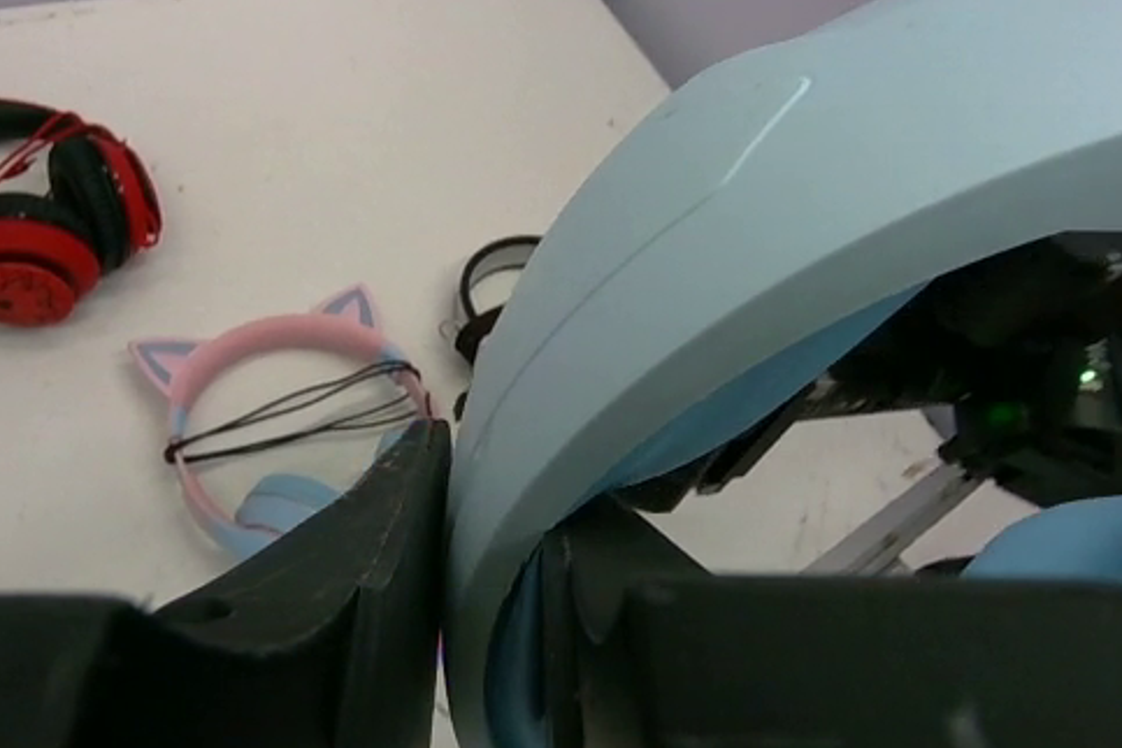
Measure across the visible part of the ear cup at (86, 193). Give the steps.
Physical size: about 8.5 cm
Edges: (63, 141), (118, 265)
Size in pixels = sqrt((118 - 63)^2 + (265 - 141)^2) = 136 px
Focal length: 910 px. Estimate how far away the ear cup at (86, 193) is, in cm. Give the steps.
Distance = focal length * physical size / size in pixels = 910 * 8.5 / 136 = 56.9 cm
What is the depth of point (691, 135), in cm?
8.8
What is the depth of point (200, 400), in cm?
60.7
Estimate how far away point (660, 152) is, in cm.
9.1
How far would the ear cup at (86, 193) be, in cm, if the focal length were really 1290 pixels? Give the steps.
Distance = focal length * physical size / size in pixels = 1290 * 8.5 / 136 = 80.6 cm
